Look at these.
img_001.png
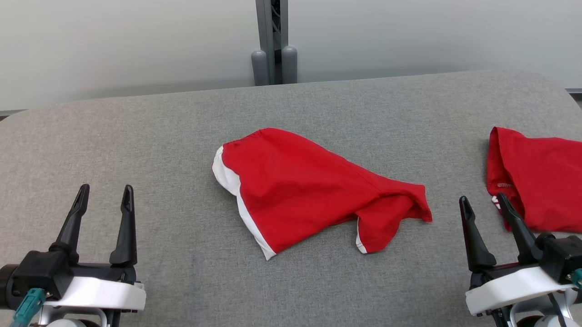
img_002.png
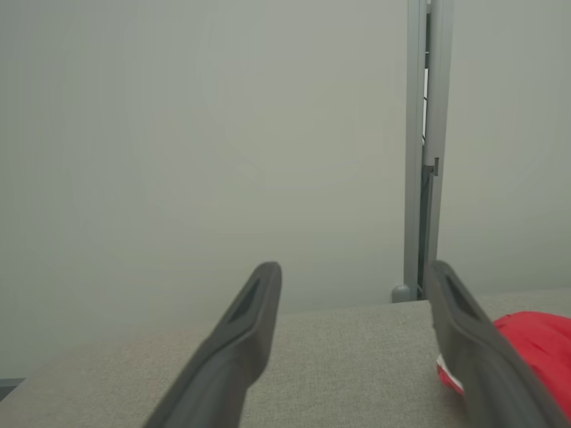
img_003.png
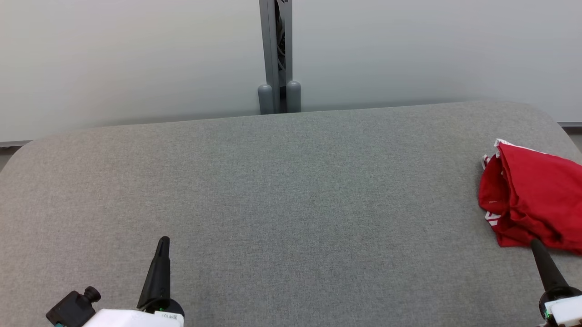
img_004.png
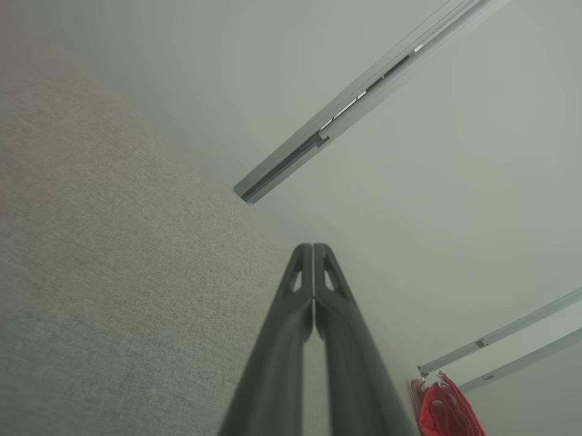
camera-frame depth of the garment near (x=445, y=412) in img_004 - 44 centimeters
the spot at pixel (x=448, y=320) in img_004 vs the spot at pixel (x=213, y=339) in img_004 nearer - the spot at pixel (x=213, y=339) in img_004
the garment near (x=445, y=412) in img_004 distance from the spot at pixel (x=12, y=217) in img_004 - 58 centimeters
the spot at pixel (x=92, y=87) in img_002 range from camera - 67 centimeters
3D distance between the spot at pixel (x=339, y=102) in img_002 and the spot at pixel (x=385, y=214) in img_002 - 22 centimeters
